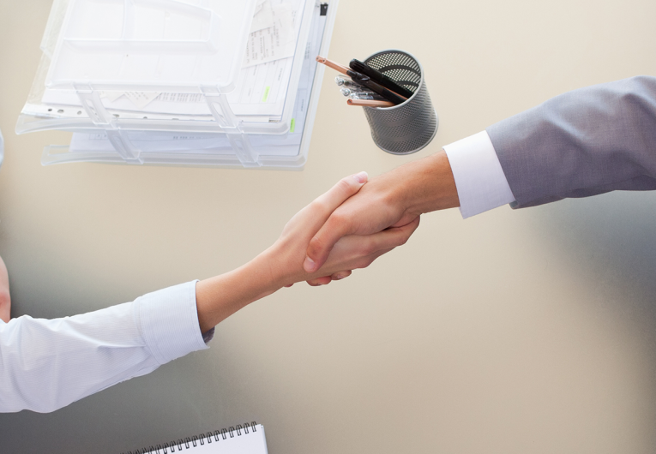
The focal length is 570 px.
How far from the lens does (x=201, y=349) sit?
851 mm

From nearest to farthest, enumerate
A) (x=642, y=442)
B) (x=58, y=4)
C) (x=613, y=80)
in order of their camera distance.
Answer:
1. (x=642, y=442)
2. (x=613, y=80)
3. (x=58, y=4)

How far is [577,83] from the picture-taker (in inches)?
35.3

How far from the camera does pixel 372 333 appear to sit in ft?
2.74

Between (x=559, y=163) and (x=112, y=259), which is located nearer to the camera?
(x=559, y=163)

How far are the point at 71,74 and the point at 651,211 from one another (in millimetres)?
913

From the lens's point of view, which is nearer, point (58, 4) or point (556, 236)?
point (556, 236)

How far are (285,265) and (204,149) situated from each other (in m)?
0.28

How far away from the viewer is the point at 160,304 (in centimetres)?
84

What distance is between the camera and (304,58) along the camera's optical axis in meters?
0.99

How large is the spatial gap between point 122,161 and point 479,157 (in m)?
0.63

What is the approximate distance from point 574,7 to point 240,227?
674 millimetres

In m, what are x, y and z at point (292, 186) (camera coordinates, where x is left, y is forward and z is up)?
(0.06, 0.95, 0.07)

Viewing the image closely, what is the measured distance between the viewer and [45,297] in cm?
96

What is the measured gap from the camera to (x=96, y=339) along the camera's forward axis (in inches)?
32.9

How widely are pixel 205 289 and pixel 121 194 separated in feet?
0.97

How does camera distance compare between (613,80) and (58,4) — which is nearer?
(613,80)

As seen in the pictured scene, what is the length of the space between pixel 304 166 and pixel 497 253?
1.14 feet

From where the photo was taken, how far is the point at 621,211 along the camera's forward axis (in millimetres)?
834

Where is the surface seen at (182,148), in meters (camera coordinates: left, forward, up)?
(0.25, 0.99, 0.14)

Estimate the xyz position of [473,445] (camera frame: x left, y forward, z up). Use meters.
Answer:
(-0.19, 0.75, -0.29)

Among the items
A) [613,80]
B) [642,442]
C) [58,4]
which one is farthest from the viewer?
[58,4]

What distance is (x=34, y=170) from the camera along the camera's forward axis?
108 centimetres
